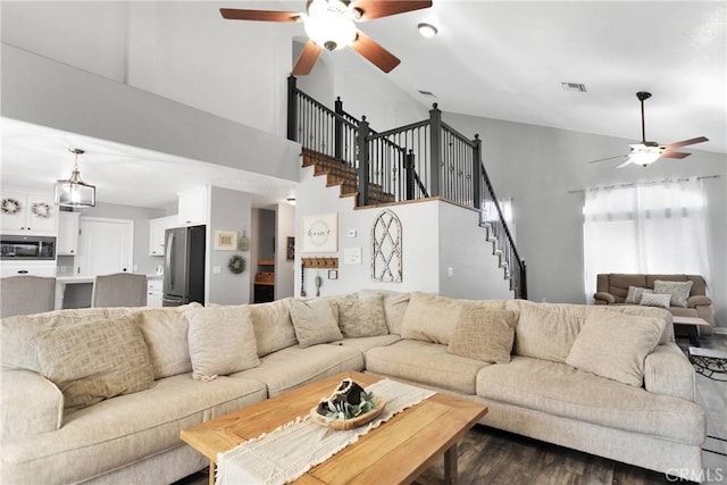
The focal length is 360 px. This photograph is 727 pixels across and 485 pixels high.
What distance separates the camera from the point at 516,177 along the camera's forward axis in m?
7.84

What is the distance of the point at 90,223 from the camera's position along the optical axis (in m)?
6.27

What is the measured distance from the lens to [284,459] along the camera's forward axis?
137cm

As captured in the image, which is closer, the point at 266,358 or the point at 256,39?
the point at 266,358

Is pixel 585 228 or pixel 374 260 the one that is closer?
pixel 374 260

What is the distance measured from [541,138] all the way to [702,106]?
3.32 metres

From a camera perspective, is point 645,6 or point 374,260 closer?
point 645,6

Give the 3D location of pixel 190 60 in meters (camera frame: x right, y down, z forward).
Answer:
(-2.02, -2.12, 4.20)

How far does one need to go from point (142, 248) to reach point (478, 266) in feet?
20.5

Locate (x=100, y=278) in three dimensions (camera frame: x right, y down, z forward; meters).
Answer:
(-2.49, 0.34, 3.40)

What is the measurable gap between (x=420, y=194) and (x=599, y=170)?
355cm

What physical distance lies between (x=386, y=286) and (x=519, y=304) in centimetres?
171

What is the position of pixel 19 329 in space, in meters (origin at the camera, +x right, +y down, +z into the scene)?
(-1.80, 0.46, 1.89)

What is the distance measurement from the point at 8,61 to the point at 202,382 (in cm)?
287

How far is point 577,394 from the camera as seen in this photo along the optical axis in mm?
2131

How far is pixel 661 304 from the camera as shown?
5.68 metres

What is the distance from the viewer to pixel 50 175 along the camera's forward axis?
4648mm

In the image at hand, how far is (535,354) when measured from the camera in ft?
9.00

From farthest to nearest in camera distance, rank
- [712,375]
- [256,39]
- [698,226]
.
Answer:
[698,226] → [256,39] → [712,375]

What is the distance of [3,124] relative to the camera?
286 centimetres

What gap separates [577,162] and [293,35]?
230 inches

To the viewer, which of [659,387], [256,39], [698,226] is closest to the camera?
[659,387]

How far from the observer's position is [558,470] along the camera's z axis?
6.78ft
